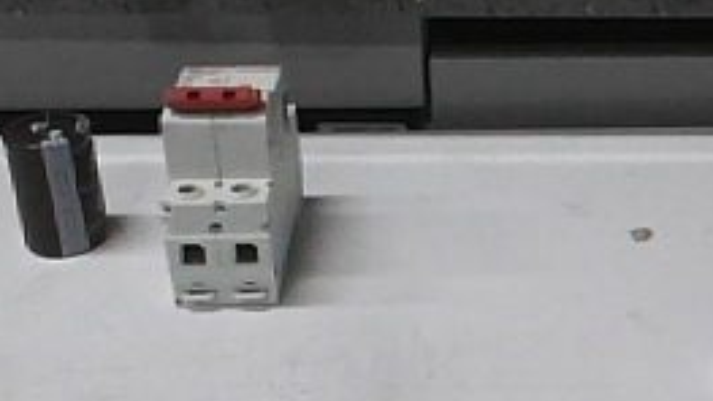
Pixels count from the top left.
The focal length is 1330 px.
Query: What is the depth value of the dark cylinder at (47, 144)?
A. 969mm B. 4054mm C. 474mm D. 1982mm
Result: C.
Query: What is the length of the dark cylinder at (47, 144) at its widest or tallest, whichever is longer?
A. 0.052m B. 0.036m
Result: A.
